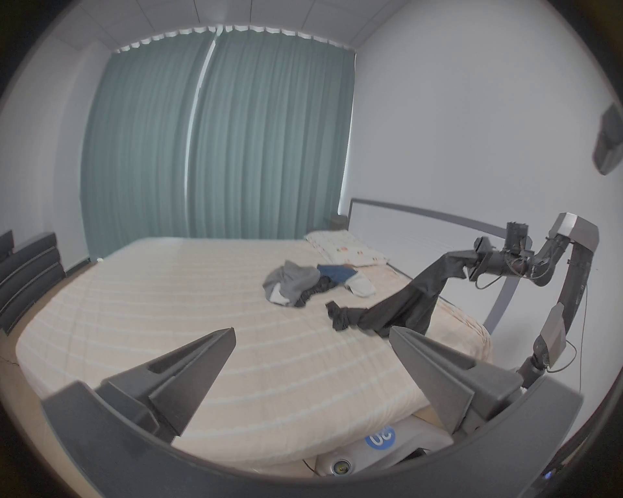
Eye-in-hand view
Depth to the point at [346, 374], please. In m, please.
approx. 0.382 m

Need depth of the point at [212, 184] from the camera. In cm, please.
approx. 150.2 cm

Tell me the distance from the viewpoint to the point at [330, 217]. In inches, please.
approx. 79.7 in

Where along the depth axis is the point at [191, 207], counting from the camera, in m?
approx. 1.503 m

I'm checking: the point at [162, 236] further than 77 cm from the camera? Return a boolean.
true

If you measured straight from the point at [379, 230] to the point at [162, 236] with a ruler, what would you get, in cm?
approx. 218.6 cm

